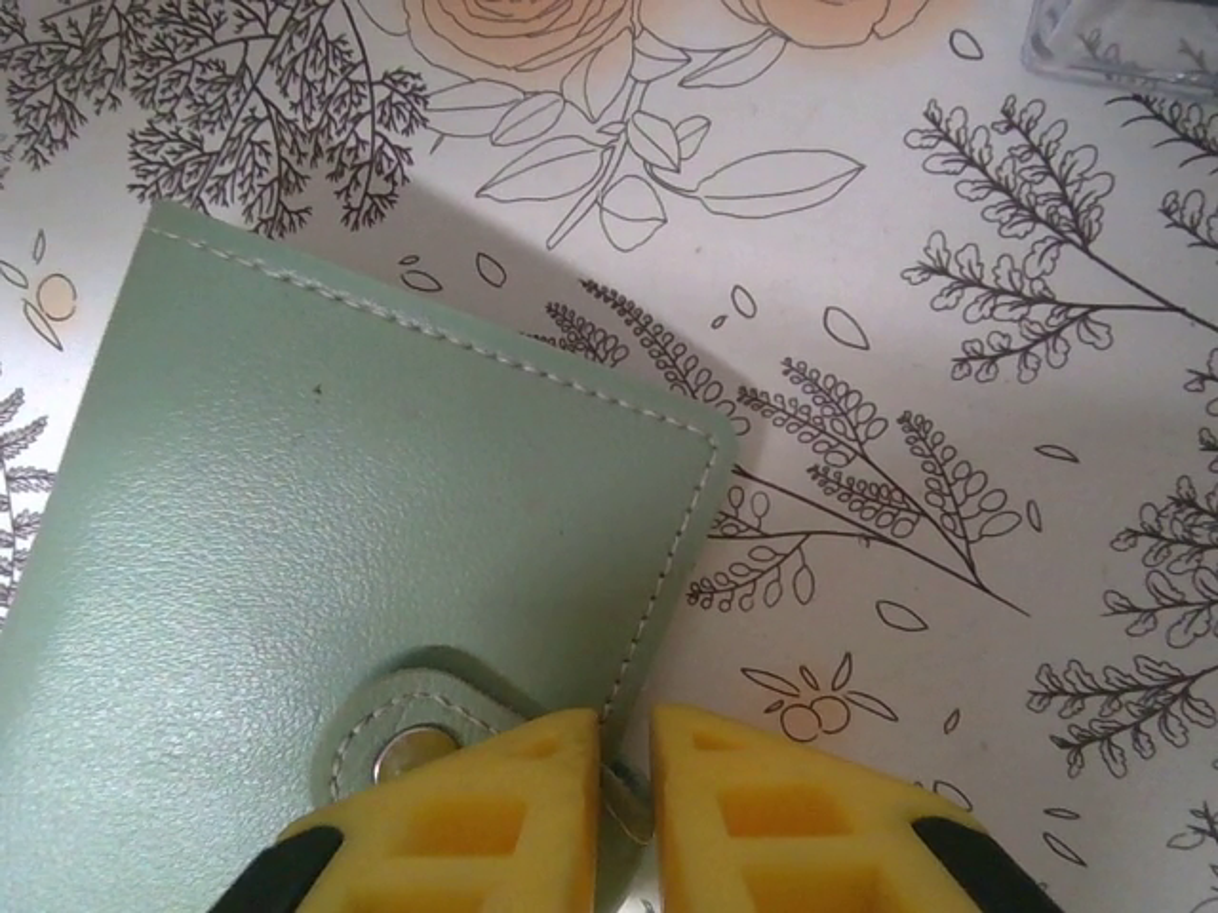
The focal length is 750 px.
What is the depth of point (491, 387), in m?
0.088
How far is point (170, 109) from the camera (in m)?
0.111
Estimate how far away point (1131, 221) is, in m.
0.087
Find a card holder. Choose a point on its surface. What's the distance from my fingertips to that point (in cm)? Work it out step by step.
Where the fingertips would meet: at (624, 738), depth ≈ 9.3 cm
Card holder: at (335, 485), depth ≈ 8.8 cm
Forward = object depth - fingertip depth = 8.8 - 9.3 = -0.5 cm
Right of the fingertips ≈ -3.4 cm
Down from the fingertips ≈ -3.2 cm
Distance = √(forward² + right² + down²) = √((-0.5)² + (-3.4)² + (-3.2)²) = 4.7 cm
